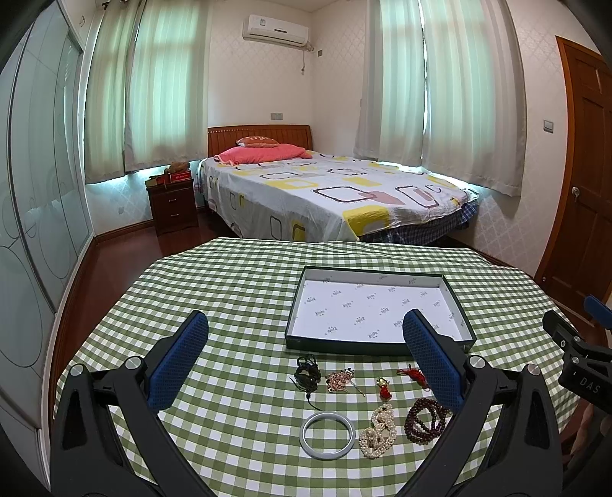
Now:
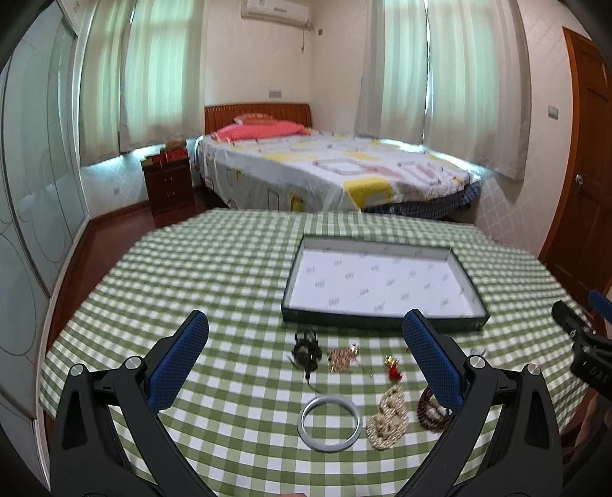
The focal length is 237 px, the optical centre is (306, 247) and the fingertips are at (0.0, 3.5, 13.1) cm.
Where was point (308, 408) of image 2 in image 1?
[308, 423]
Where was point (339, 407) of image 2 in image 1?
[336, 422]
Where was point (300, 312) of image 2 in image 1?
[302, 339]
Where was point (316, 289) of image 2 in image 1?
[316, 318]
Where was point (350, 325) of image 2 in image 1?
[347, 350]
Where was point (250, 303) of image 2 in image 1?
[256, 331]
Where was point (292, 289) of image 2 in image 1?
[294, 319]
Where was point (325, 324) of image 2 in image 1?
[325, 350]
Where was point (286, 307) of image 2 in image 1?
[289, 334]
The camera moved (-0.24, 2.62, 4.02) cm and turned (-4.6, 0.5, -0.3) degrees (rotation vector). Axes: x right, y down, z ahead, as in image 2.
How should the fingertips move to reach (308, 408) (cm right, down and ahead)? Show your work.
In image 1: (308, 423)
Lens distortion: too large to triangulate
Depth ≈ 21.8 cm
Right of the camera ≈ 0.2 cm
Down from the camera ≈ 18.0 cm
From the fingertips = (right, down, depth) - fingertips = (0.2, 18.0, 21.8) - (0.0, 3.5, 13.1) = (0.2, 14.5, 8.7) cm
Between the fingers? no
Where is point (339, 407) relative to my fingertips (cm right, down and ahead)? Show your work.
In image 1: (336, 422)
Lens distortion: too large to triangulate
Depth ≈ 21.9 cm
Right of the camera ≈ 3.7 cm
Down from the camera ≈ 18.1 cm
From the fingertips = (right, down, depth) - fingertips = (3.7, 18.1, 21.9) - (0.0, 3.5, 13.1) = (3.7, 14.6, 8.8) cm
Between the fingers? no
